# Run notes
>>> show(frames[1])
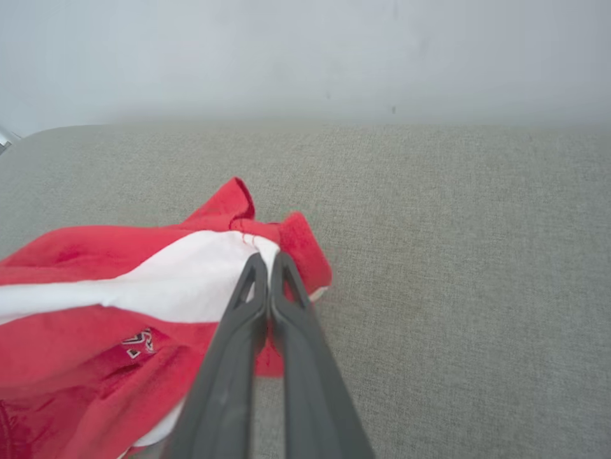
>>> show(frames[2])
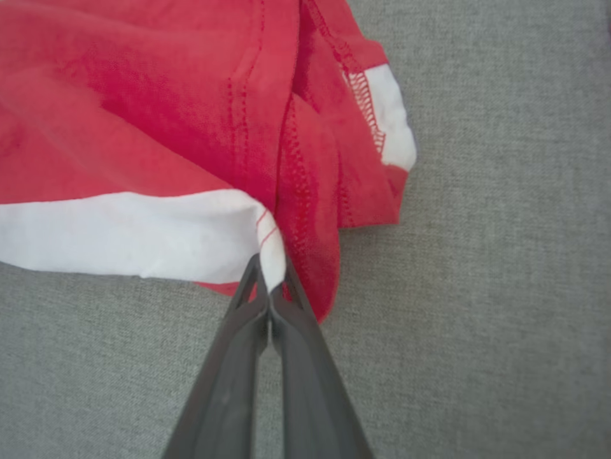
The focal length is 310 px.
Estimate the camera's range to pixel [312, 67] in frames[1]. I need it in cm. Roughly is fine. 40 cm
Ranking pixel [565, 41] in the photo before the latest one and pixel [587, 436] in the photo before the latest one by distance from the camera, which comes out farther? pixel [565, 41] in the photo before the latest one
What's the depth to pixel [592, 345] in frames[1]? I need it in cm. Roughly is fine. 17 cm
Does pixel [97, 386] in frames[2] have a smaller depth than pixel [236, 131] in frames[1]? yes
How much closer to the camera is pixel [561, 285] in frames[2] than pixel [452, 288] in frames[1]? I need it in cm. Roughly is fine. 10 cm
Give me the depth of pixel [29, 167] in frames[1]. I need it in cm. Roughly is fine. 37 cm
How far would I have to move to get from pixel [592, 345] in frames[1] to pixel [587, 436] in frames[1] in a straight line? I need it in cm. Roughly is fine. 4 cm
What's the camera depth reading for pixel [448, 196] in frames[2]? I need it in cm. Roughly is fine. 11 cm
